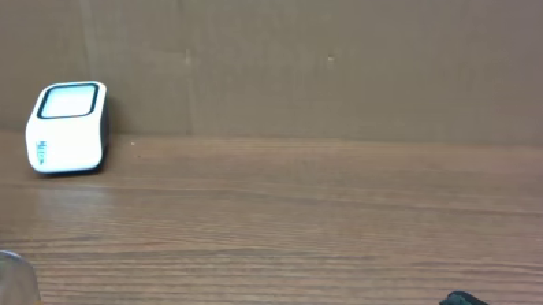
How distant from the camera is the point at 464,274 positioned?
15.26 inches

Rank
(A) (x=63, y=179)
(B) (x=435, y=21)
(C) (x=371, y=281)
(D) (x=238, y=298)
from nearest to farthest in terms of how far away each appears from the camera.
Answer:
(D) (x=238, y=298), (C) (x=371, y=281), (A) (x=63, y=179), (B) (x=435, y=21)

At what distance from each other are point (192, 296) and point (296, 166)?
0.248m

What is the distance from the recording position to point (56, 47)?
0.612 m

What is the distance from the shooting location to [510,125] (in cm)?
61.1

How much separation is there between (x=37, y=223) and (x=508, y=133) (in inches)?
23.21

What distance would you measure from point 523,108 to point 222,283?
46.0cm

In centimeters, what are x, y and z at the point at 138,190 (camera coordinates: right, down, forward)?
(-15.5, 4.5, 50.5)

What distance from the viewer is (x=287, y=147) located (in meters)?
0.612

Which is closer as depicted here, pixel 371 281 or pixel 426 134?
pixel 371 281

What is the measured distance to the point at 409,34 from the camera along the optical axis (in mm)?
571

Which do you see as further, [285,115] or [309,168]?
[285,115]

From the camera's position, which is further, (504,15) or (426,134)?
(426,134)

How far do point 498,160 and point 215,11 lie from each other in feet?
1.325

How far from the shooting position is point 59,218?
450mm

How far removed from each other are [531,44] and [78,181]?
0.575m

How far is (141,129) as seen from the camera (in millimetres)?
656

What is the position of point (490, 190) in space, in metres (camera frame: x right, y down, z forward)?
(0.239, 0.042, 0.513)

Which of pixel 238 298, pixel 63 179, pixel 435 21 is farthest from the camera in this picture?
pixel 435 21

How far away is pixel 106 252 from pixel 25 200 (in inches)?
6.15

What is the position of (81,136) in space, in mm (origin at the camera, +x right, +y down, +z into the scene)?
(-230, -20, 514)

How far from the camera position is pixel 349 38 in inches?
22.76

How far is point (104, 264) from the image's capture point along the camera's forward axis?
1.266ft
